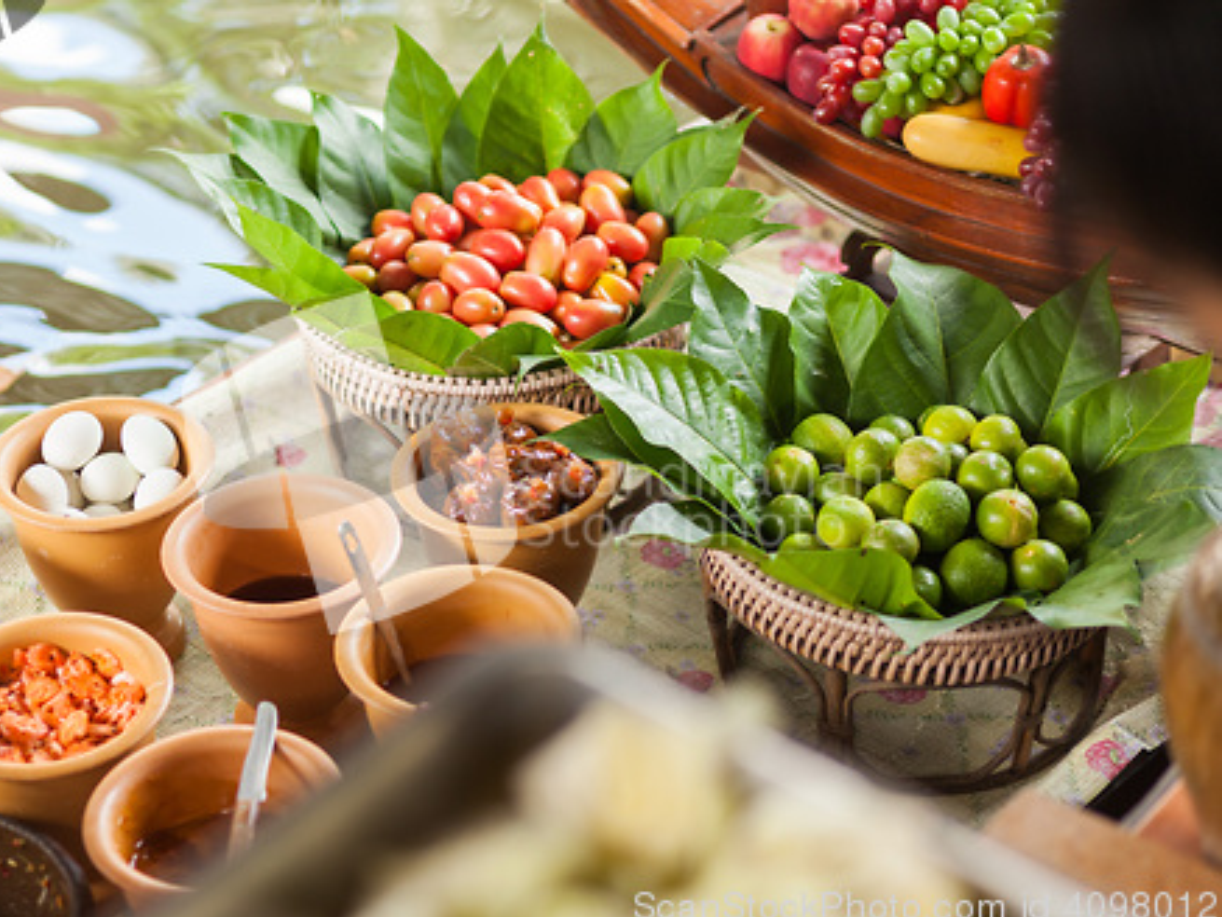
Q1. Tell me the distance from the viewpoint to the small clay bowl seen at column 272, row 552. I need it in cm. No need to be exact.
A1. Approx. 137cm.

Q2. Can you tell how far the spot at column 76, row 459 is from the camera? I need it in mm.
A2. Approx. 1415mm.

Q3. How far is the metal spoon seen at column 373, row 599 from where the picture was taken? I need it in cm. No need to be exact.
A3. Approx. 125cm.

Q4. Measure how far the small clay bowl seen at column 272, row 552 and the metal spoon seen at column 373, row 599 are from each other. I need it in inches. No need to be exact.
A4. Approx. 5in.

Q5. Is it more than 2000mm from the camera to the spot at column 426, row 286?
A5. Nope.

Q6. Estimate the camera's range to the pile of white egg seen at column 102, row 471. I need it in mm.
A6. Approx. 1407mm.

